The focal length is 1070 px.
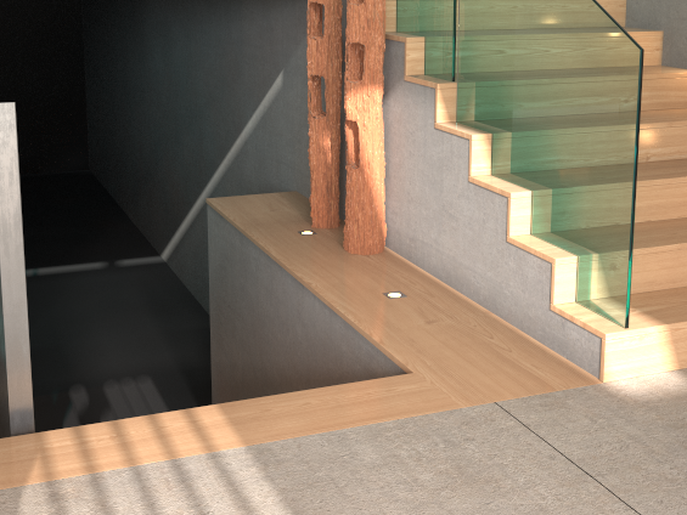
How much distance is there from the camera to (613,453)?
312 centimetres

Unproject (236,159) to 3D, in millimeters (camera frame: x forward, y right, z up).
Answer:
(7668, -762, 701)

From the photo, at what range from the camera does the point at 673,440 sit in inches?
126

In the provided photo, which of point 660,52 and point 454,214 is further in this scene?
point 660,52

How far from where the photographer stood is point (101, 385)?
24.6 feet

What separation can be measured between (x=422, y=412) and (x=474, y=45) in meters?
1.70

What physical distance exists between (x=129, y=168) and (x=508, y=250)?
8.28 metres

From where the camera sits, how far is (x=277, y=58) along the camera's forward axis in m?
6.56

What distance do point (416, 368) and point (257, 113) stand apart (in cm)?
369

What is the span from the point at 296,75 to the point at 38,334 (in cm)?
344

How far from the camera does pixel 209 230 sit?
6.29 m

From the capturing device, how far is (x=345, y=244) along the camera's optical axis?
5188mm

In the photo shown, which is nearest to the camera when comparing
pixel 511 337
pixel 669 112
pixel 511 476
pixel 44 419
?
pixel 511 476

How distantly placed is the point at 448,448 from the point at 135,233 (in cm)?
865

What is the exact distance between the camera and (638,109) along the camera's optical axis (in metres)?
3.41

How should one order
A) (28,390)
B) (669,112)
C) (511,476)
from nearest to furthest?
(511,476)
(28,390)
(669,112)

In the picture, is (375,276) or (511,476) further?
(375,276)

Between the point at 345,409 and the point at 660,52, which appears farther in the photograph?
the point at 660,52

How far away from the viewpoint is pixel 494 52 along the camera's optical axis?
4.23 metres

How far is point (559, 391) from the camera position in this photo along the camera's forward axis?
3.55 metres

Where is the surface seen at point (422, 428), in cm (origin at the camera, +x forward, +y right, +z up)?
(329, 24, -51)

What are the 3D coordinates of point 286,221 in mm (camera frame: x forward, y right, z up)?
(5747, -303, 194)

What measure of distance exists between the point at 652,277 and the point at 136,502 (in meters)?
2.10
